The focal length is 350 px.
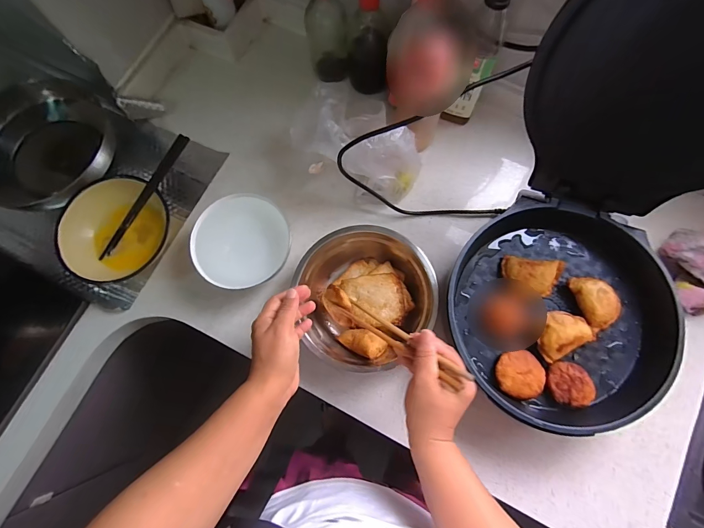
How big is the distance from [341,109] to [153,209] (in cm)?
35.2

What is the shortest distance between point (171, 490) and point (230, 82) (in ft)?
2.398

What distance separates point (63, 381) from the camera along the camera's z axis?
57.8 centimetres

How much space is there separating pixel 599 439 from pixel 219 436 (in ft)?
1.768

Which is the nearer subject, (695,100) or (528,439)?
(695,100)

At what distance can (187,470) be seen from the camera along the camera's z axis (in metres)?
0.321

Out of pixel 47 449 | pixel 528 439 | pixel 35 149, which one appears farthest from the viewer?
pixel 35 149

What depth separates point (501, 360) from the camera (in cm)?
49.2

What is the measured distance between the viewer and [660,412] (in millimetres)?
533

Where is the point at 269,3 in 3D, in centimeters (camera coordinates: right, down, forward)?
(-16.7, -52.9, 70.5)

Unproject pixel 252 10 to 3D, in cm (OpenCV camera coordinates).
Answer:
(-20.1, -51.0, 70.1)

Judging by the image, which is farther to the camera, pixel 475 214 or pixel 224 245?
pixel 475 214

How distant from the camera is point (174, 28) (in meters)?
0.685

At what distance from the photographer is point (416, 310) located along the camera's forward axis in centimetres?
54.7

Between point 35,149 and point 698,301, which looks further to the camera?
point 35,149

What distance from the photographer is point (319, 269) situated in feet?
1.802

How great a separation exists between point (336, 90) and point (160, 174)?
304 mm

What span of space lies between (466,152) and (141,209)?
1.921ft

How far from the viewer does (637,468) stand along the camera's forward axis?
20.04 inches

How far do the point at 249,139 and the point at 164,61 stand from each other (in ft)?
0.814

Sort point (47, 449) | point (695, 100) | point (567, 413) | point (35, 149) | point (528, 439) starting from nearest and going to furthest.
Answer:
point (695, 100) → point (567, 413) → point (528, 439) → point (47, 449) → point (35, 149)

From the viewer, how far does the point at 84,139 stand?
678 millimetres

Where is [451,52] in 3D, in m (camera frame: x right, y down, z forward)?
(0.133, -0.282, 0.465)
